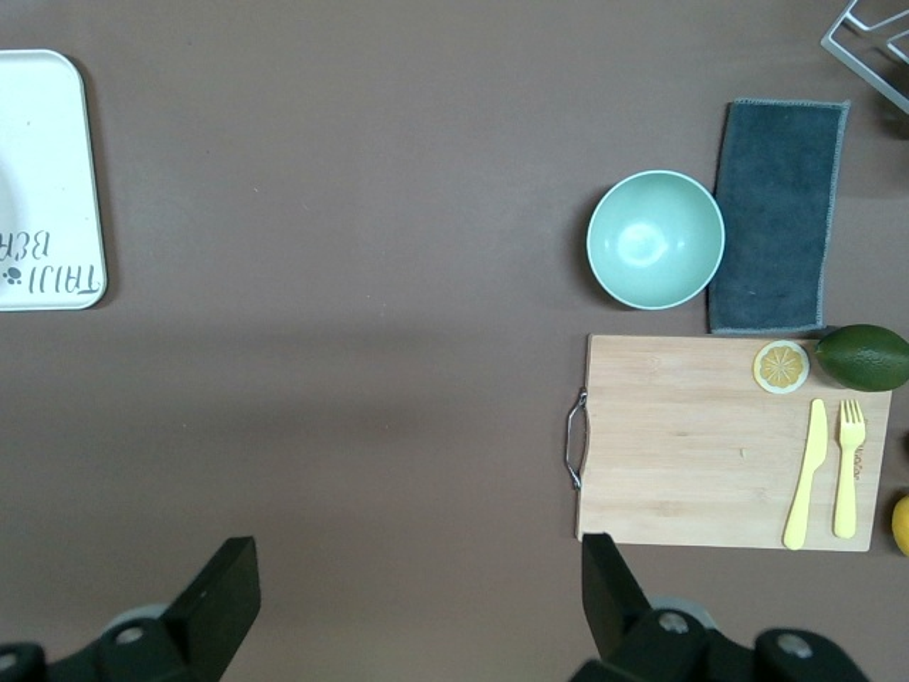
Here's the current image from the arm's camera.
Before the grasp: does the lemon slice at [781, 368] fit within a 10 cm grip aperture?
yes

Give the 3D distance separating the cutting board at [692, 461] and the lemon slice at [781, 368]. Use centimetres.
roughly 13.6 cm

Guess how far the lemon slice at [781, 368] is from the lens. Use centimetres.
roughly 58.2 cm

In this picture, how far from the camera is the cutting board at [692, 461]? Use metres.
roughly 0.601 m

